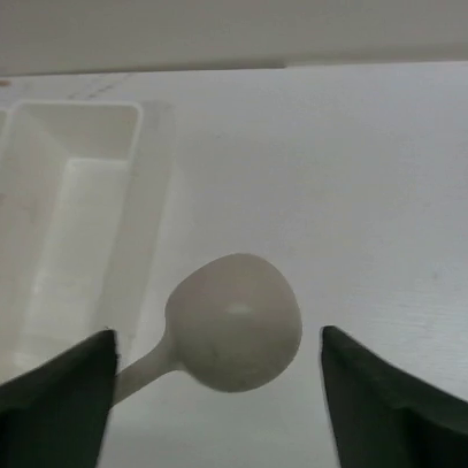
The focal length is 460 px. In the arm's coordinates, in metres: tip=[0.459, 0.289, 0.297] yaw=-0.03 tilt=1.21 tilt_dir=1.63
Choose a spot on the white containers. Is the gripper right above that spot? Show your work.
White containers: pixel (138, 110)
Where the gripper would land: (222, 340)
Offset right in the image ≈ -0.120 m
Offset up in the image ≈ 0.237 m
Image right, in the arm's axes = (cos(yaw), sin(yaw)) = (cos(-0.03), sin(-0.03)) = (1.000, -0.030)
Image up, in the arm's axes = (-sin(yaw), cos(yaw)) = (0.030, 1.000)
Move = offset right × image right + offset up × image up = -0.120 × (1.000, -0.030) + 0.237 × (0.030, 1.000) = (-0.113, 0.241) m
New position = tip + move = (0.459, 0.289) + (-0.113, 0.241) = (0.346, 0.530) m
Length of the move = √((-0.113)² + 0.241²) = 0.266 m
Lined up (within 0.02 m)? 0.266 ≥ 0.02, so no
